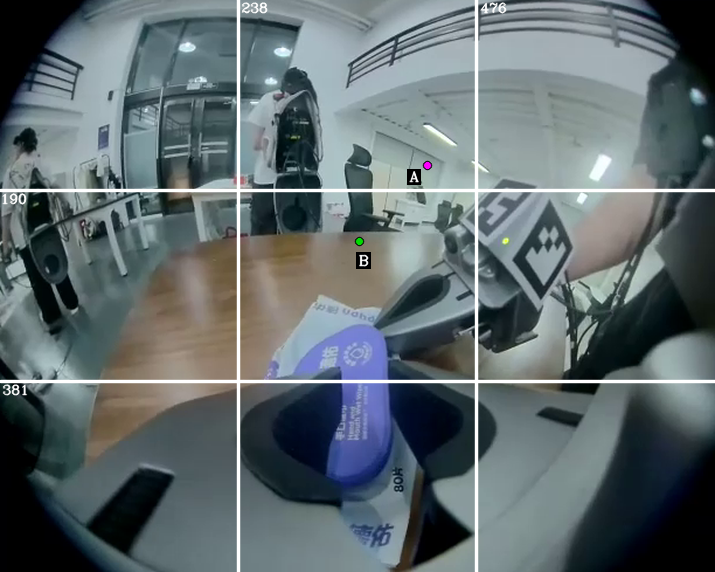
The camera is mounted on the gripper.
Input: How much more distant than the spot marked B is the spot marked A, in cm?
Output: 410.5 centimetres
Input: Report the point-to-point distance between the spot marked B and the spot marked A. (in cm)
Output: 589.6 centimetres
